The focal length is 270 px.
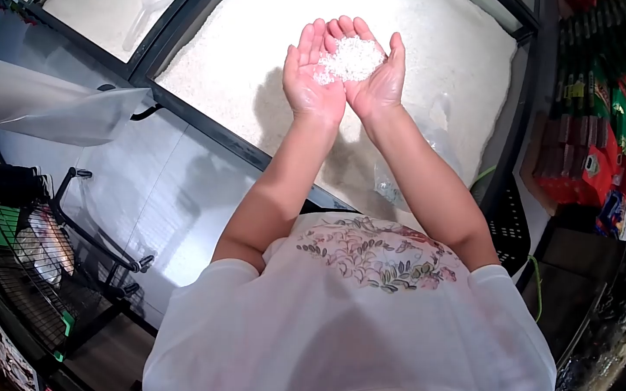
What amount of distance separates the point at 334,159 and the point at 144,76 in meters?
0.434

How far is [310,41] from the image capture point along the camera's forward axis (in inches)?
11.37

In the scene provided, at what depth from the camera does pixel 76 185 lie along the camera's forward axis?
3.769 ft

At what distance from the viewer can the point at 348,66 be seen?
30.4 centimetres

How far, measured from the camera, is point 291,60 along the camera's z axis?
288mm

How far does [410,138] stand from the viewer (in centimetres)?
29.9

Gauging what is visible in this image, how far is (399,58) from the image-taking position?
278 mm

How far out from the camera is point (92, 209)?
3.868ft

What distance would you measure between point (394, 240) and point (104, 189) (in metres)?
1.567

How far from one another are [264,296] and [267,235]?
13.3 cm

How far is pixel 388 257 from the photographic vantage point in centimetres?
25.1

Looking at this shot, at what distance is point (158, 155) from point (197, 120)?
0.978 meters

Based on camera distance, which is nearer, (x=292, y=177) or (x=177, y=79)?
(x=292, y=177)

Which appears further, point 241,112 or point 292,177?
point 241,112

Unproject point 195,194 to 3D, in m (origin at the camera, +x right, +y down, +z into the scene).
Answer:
(-0.578, 0.006, 1.235)

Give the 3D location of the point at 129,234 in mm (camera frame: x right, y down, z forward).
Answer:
(-1010, 246, 1223)

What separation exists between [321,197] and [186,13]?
18.01 inches

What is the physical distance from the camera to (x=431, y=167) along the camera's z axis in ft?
0.964

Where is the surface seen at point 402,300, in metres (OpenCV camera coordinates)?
(0.078, 0.092, 0.211)

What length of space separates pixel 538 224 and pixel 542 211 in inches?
3.83
